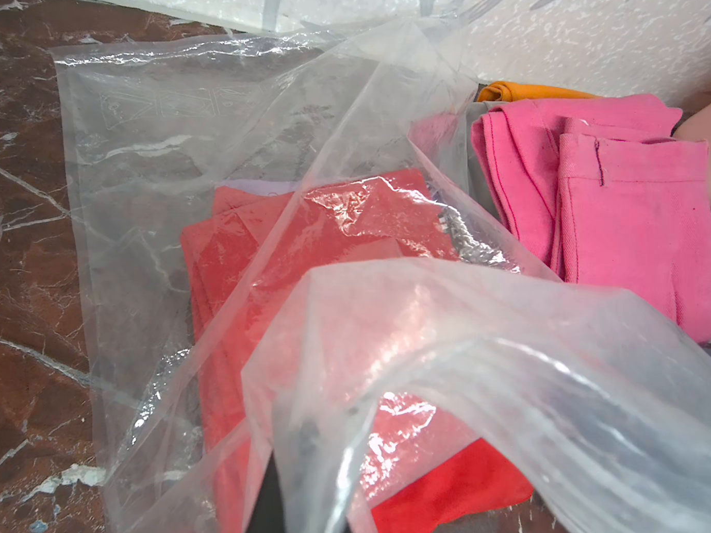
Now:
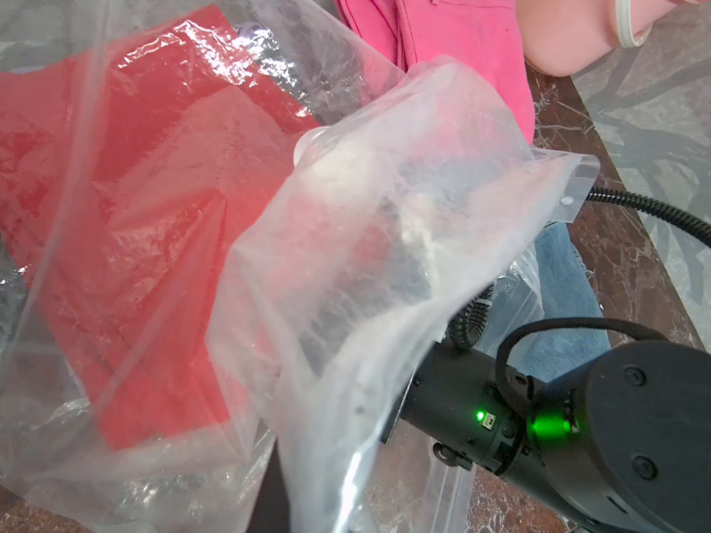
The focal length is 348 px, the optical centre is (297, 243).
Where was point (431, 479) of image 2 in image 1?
out of view
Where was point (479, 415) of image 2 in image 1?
out of view
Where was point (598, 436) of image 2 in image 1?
out of view
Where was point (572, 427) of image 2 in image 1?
out of view
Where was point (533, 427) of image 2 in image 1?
out of view
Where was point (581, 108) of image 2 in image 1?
out of view
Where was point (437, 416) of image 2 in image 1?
out of view
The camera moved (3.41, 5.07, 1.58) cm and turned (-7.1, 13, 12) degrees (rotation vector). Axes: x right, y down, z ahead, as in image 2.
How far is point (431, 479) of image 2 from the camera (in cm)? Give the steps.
Same point in image 1: out of view, so can't triangulate
Depth ~ 31.9 cm
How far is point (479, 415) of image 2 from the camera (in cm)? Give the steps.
Same point in image 1: out of view, so can't triangulate
Depth ~ 18.0 cm
